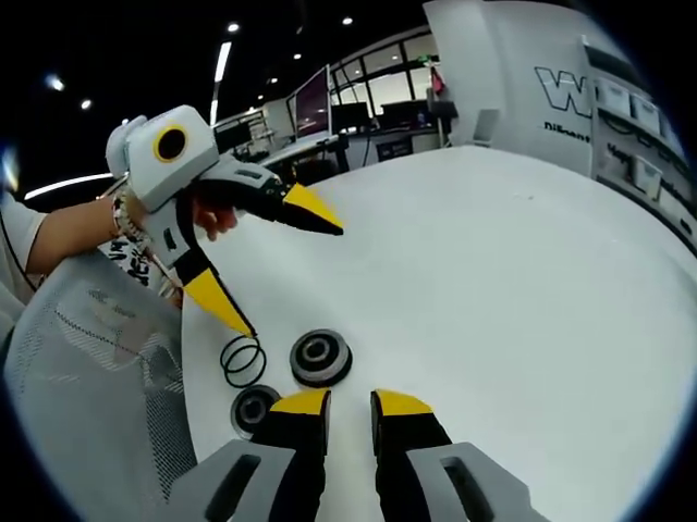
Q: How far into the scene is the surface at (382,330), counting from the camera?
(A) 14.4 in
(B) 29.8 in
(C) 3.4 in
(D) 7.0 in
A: (D) 7.0 in
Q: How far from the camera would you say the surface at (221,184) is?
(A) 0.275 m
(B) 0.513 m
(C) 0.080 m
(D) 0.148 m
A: (D) 0.148 m
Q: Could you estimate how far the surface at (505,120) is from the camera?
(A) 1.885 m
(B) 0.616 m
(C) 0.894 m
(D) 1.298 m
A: (D) 1.298 m
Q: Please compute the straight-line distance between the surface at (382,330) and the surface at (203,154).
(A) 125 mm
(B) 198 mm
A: (B) 198 mm
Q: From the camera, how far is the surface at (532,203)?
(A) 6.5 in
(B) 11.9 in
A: (B) 11.9 in
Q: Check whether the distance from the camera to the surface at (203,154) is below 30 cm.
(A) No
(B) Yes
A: (B) Yes
